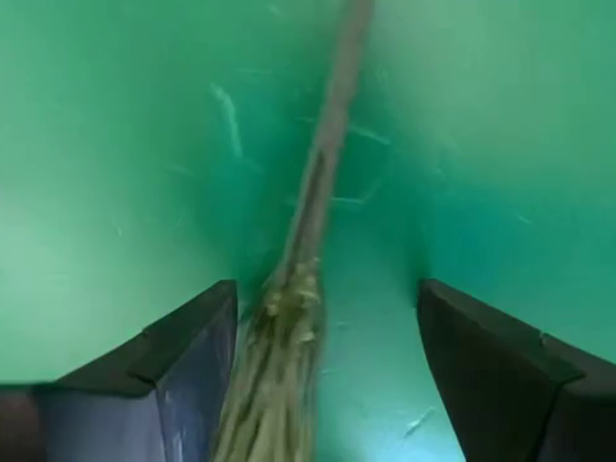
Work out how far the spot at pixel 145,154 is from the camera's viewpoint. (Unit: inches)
4.2 inches
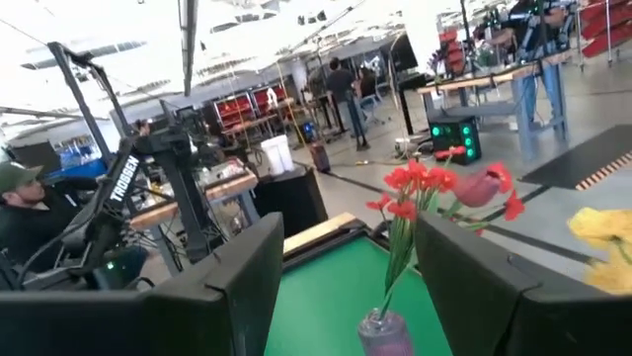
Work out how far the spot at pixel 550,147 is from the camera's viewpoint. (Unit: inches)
118.0 inches
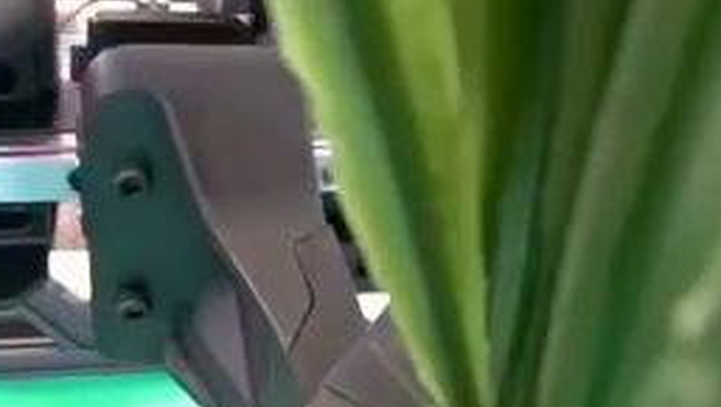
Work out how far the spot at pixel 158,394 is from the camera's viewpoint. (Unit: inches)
23.1 inches
